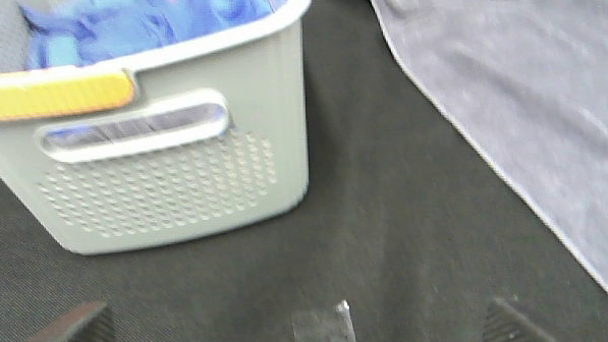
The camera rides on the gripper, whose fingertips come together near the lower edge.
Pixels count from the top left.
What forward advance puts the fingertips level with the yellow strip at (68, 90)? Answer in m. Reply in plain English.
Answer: Depth-wise, along the approach, the yellow strip at (68, 90) lies in front of the fingers by 0.189 m.
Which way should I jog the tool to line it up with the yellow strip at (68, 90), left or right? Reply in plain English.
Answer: Relative to the end effector, the yellow strip at (68, 90) falls on the left.
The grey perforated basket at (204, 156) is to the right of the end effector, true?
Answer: No.
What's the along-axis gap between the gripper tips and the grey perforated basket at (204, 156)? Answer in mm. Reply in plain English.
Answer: Looking down the gripper's axis, the fingertips are behind the grey perforated basket at (204, 156) by 250 mm.
